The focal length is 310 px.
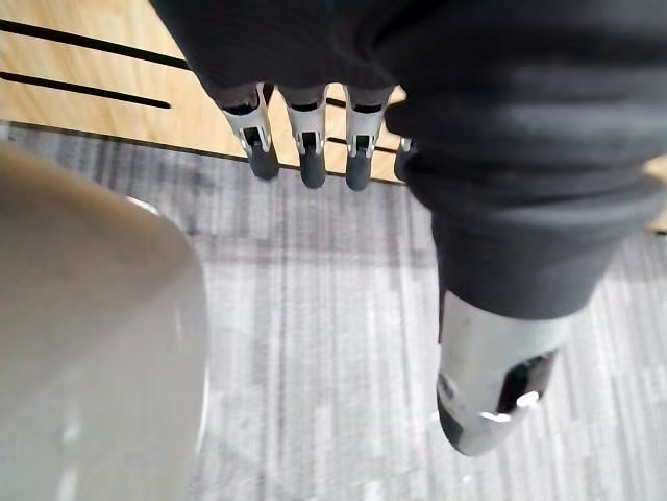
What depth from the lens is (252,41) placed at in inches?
2.58

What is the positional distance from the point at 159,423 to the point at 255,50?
0.157 meters

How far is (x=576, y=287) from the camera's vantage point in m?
0.065

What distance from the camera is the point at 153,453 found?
0.440 ft

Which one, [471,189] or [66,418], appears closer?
[471,189]

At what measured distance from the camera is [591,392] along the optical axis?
2.938ft

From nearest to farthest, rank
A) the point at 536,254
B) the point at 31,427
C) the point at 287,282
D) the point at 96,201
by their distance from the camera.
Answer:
the point at 536,254, the point at 31,427, the point at 96,201, the point at 287,282

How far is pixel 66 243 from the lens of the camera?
10.3 cm

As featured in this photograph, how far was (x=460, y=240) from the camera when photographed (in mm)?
68

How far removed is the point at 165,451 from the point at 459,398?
0.427 ft

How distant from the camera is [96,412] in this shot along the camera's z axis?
12.6cm

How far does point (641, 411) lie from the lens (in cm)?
96.6

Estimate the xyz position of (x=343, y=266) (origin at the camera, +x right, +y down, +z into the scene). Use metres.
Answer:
(0.001, 0.015, 0.680)

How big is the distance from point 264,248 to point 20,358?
0.516 metres

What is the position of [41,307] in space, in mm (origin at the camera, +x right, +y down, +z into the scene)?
(-97, 15, 100)

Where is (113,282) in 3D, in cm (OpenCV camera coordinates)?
(-9.3, 0.9, 12.7)

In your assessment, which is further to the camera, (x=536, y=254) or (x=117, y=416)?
(x=117, y=416)

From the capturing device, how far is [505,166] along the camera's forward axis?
0.054 metres

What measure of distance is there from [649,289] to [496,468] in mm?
893

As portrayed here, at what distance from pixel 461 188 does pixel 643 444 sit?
1.387m

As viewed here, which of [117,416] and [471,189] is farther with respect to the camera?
[117,416]

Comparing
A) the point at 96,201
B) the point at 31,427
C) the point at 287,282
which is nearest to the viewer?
the point at 31,427
